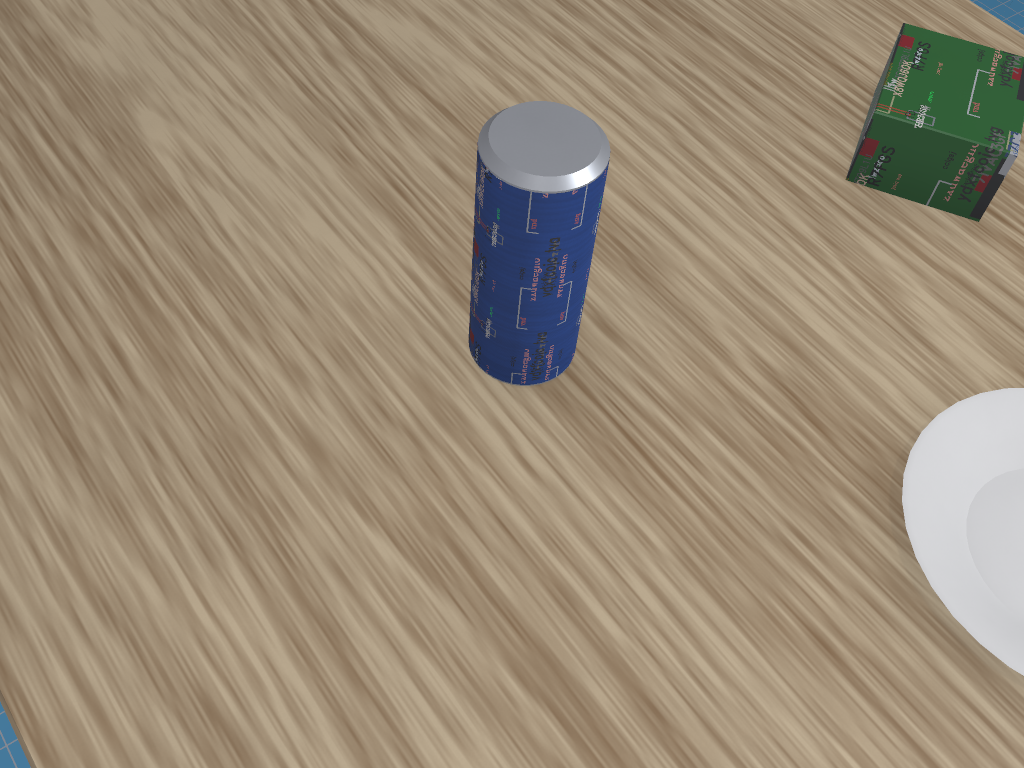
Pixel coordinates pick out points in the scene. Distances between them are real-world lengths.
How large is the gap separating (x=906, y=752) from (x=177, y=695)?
0.287 metres

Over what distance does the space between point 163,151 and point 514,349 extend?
0.253 metres

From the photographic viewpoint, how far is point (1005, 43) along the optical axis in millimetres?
703

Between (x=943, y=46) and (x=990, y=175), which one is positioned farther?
(x=943, y=46)

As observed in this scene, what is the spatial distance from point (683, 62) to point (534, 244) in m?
0.303

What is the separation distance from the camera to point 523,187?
1.319 ft

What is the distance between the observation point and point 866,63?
2.231ft

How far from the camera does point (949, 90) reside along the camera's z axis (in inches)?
23.06

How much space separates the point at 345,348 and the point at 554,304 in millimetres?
117

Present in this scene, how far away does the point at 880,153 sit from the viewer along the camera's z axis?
1.930ft

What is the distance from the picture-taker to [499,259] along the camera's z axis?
43.9 cm

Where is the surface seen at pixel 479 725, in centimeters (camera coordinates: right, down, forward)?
(-1.3, 13.3, 40.8)

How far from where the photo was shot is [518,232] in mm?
421

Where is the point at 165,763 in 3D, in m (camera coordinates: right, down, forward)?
(-0.130, 0.142, 0.393)

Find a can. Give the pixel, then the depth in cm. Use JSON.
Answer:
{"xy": [533, 238], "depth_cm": 42.2}

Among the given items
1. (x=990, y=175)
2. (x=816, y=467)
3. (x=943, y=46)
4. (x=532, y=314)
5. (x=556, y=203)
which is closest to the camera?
(x=556, y=203)

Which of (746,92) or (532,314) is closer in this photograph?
(532,314)

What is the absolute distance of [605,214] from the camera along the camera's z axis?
582 millimetres
